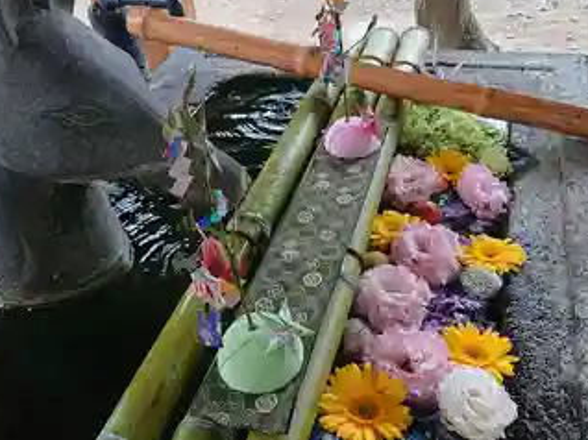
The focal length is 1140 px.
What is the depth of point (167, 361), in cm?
121.7
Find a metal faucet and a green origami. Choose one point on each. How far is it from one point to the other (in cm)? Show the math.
Metal faucet: at (117, 19), depth ≈ 157.7 cm
Green origami: at (261, 352), depth ≈ 115.9 cm
Difference in the image plane ≈ 45.0 cm
Depth difference = 157.7 - 115.9 = 41.8 cm
Straight-line distance = √(difference in the image plane² + depth difference²) = √(45.0² + 41.8²) = 61.4 cm
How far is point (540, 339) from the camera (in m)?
1.294
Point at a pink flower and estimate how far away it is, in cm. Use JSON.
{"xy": [413, 361], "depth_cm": 126.7}
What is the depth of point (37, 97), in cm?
116.9
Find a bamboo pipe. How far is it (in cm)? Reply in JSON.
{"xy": [444, 93], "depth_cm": 159.1}
